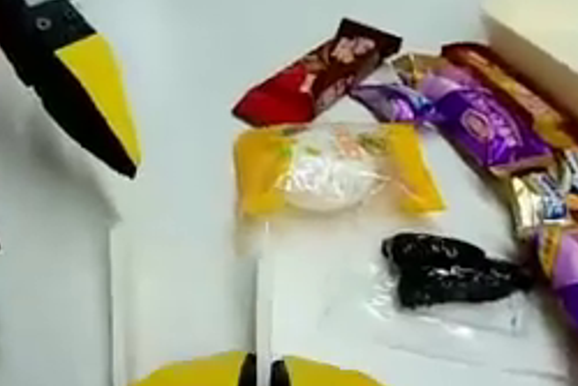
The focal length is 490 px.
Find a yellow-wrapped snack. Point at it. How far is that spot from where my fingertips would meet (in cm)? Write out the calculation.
Where the fingertips would meet: at (295, 335), depth ≈ 12.8 cm
Yellow-wrapped snack: at (324, 167), depth ≈ 16.8 cm
Forward = object depth − fingertip depth = 16.8 − 12.8 = 4.0 cm
Right of the fingertips ≈ 1.3 cm
Down from the fingertips ≈ -4.5 cm
Total distance = √(forward² + right² + down²) = √(4.0² + 1.3² + (-4.5)²) = 6.2 cm
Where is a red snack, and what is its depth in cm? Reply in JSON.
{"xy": [317, 77], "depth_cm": 21.8}
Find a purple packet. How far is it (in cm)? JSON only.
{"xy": [484, 128], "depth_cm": 18.4}
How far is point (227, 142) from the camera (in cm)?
20.1
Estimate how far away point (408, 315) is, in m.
0.135
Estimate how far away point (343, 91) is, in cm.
22.2
